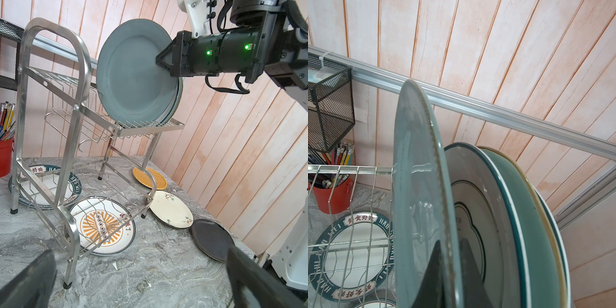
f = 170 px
(1) What's the left-right, up-down, front-back correction to get the jaws on the blue-grey plate at pixel (133, 77)? [centimeters] Round it.
Solution: The move is 1 centimetre to the left, 6 centimetres up and 40 centimetres forward.
